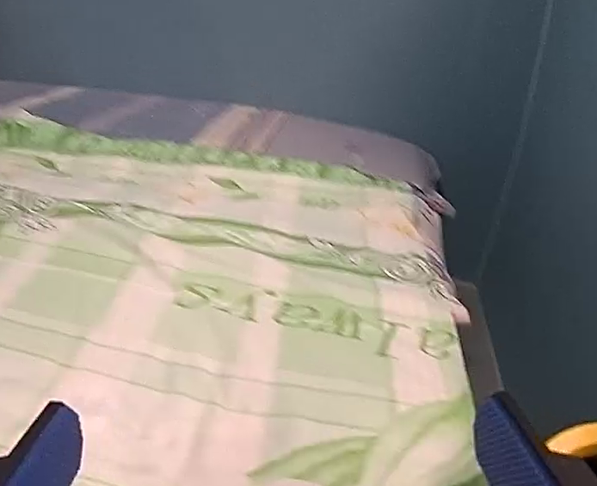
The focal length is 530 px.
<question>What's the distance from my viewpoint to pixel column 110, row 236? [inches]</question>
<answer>28.3 inches</answer>
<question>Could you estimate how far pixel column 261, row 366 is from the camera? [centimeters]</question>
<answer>52.6 centimeters</answer>
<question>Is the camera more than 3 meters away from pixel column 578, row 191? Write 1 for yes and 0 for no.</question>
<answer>0</answer>
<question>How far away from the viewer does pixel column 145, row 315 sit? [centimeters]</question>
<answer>57.5 centimeters</answer>
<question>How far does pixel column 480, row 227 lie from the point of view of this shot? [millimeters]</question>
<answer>1830 millimeters</answer>
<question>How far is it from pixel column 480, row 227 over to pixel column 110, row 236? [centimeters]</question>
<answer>144.4 centimeters</answer>
